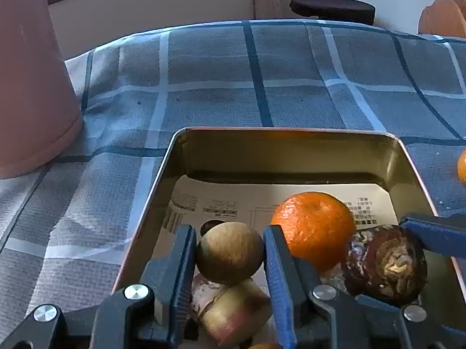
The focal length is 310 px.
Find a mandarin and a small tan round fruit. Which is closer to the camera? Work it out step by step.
Mandarin: at (315, 228), depth ≈ 14.2 cm
Small tan round fruit: at (229, 252), depth ≈ 10.7 cm
Depths: 10.7 < 14.2
Closer to the camera: small tan round fruit
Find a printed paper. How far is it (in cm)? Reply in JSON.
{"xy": [213, 205], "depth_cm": 20.1}
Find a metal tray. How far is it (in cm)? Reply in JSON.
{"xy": [169, 170], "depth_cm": 17.7}
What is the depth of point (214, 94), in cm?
31.9
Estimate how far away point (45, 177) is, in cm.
23.2
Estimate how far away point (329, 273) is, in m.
0.138
